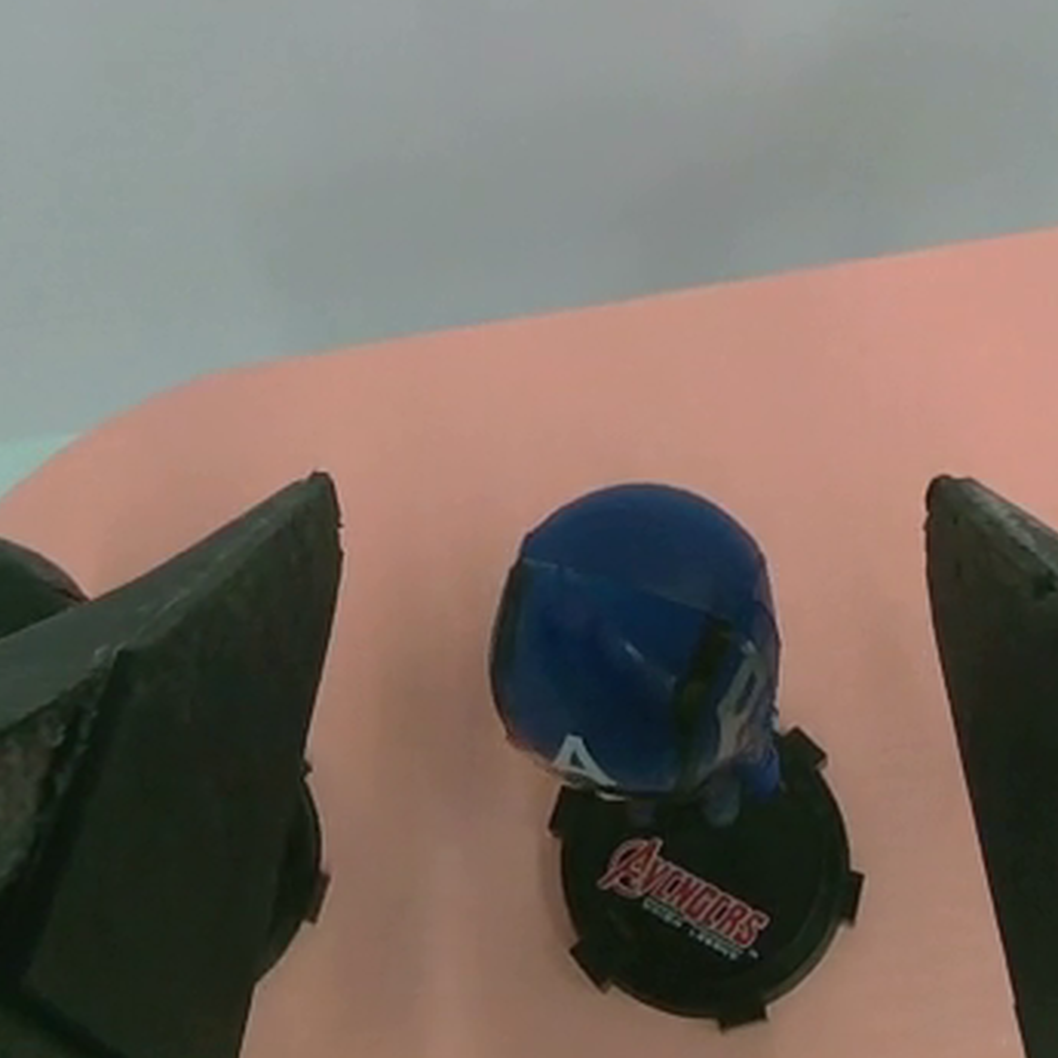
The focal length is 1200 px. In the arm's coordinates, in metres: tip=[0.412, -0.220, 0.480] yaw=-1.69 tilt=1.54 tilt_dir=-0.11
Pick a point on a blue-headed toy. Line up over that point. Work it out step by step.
Blue-headed toy: at (636, 654)
Going straight down, the gripper lands at: (639, 561)
Offset right in the image ≈ -0.001 m
Offset up in the image ≈ -0.012 m
Image right, in the arm's axes = (cos(yaw), sin(yaw)) = (cos(-1.69), sin(-1.69)) = (-0.119, -0.993)
Image up, in the arm's axes = (-sin(yaw), cos(yaw)) = (0.993, -0.119)
Move = offset right × image right + offset up × image up = -0.001 × (-0.119, -0.993) + (-0.012) × (0.993, -0.119) = (-0.012, 0.002) m
New position = tip + move = (0.412, -0.220) + (-0.012, 0.002) = (0.400, -0.218) m
Distance to move = √((-0.012)² + 0.002²) = 0.012 m
Lined up already (within 0.02 m)? 0.012 < 0.02, so yes
